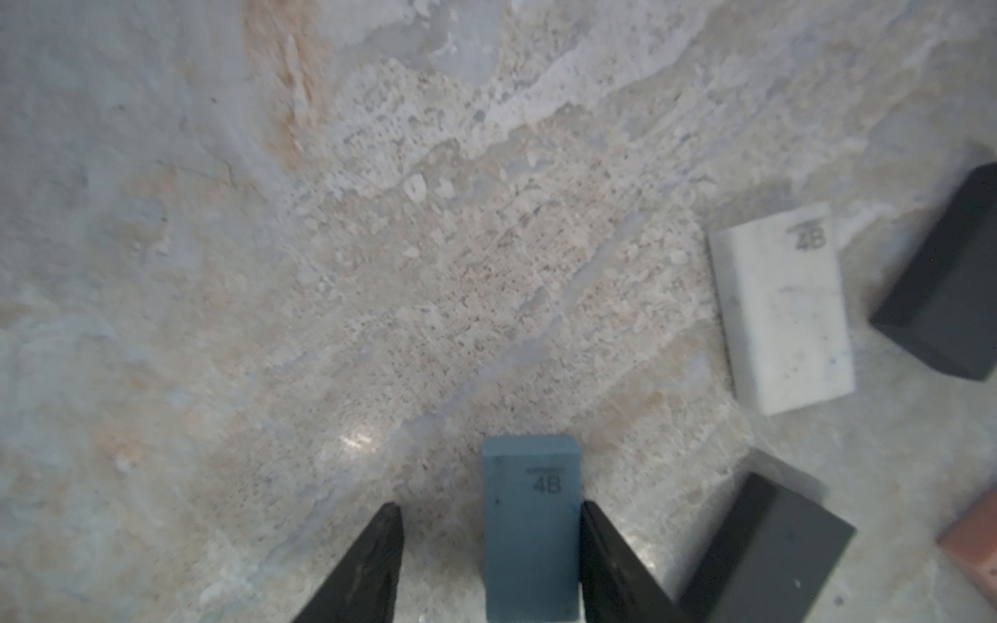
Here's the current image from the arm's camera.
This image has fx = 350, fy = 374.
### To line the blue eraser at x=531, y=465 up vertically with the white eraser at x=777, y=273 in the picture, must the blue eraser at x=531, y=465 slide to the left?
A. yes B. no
B. no

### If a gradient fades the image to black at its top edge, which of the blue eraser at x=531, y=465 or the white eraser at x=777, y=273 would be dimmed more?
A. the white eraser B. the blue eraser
A. the white eraser

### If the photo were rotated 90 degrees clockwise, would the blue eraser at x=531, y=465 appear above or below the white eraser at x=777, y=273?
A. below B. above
B. above

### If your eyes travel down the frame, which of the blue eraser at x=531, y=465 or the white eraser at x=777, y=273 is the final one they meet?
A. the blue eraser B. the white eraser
A. the blue eraser

